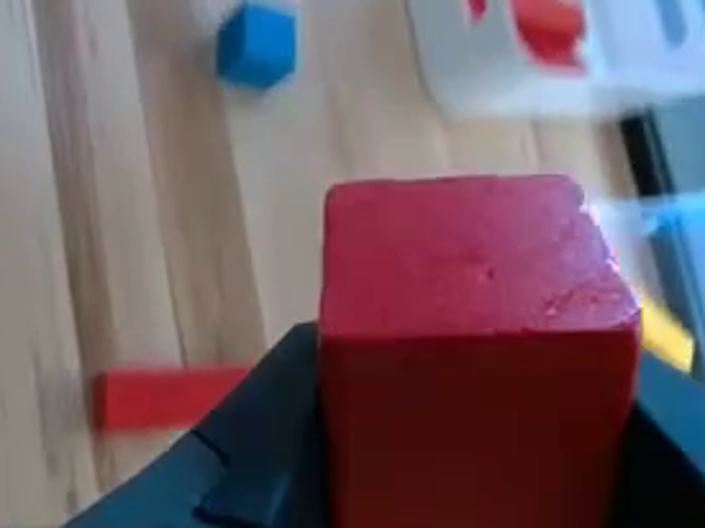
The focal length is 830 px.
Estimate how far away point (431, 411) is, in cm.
7.6
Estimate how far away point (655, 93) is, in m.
0.523
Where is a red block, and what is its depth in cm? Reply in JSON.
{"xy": [475, 303], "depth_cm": 7.6}
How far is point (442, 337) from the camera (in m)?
0.073
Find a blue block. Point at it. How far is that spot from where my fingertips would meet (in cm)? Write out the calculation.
Where the fingertips would meet: at (445, 360), depth ≈ 10.9 cm
Blue block: at (260, 32), depth ≈ 40.3 cm
Forward = object depth - fingertip depth = 40.3 - 10.9 = 29.4 cm
Right of the fingertips ≈ -6.2 cm
Down from the fingertips ≈ -10.9 cm
Distance = √(forward² + right² + down²) = √(29.4² + (-6.2)² + (-10.9)²) = 32.0 cm
